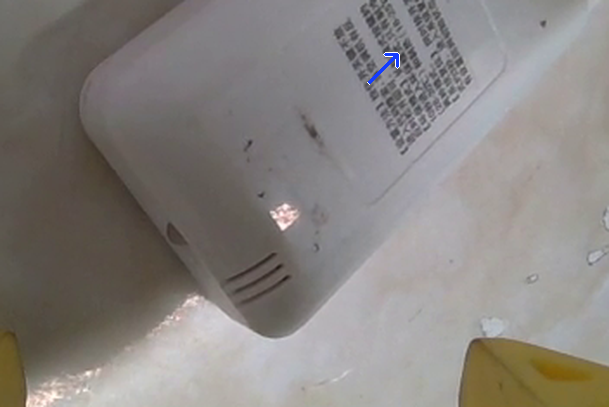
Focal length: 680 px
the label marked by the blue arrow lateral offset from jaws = Right 0.025 m.
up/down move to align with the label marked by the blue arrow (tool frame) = Up 0.032 m.
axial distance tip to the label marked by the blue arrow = 0.038 m.
